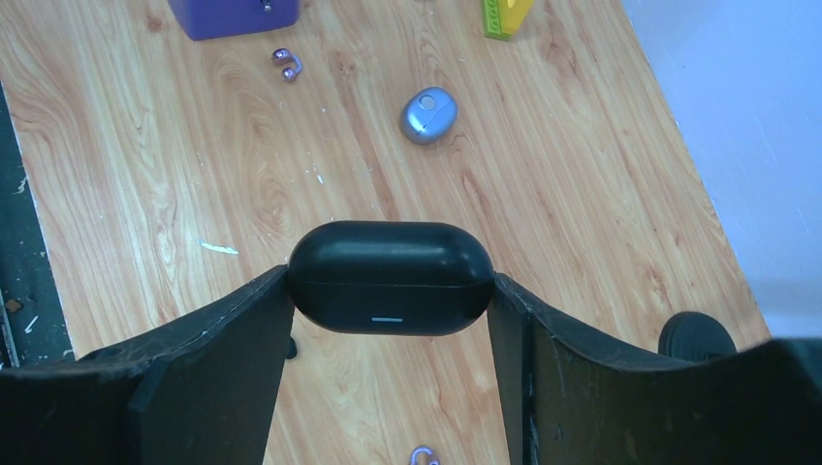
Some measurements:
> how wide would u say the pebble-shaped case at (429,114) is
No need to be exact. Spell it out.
six centimetres
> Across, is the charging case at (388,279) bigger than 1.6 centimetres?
yes
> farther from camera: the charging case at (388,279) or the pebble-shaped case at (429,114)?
the pebble-shaped case
